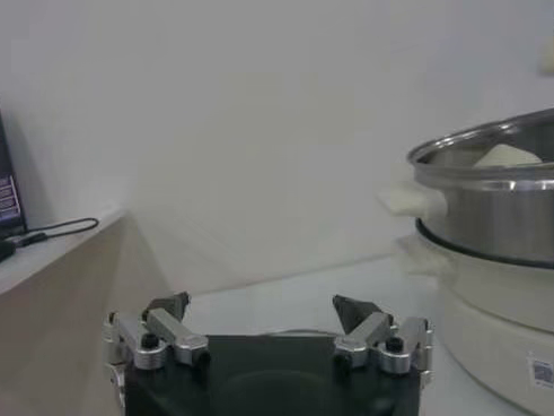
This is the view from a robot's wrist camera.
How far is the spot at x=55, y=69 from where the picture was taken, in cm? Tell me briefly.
The spot at x=55, y=69 is at a depth of 64.6 centimeters.
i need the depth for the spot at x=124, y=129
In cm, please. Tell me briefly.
In camera coordinates, the spot at x=124, y=129 has a depth of 66.0 centimeters.
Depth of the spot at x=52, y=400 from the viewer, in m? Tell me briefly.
The camera is separated from the spot at x=52, y=400 by 0.779 meters.
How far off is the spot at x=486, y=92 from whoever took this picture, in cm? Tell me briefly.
Relative to the camera, the spot at x=486, y=92 sits at a depth of 63.7 centimeters.
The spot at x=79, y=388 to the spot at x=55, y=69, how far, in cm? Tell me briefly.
Measured point to point, the spot at x=79, y=388 and the spot at x=55, y=69 are 65.8 centimeters apart.
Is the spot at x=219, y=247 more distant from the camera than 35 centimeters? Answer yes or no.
yes
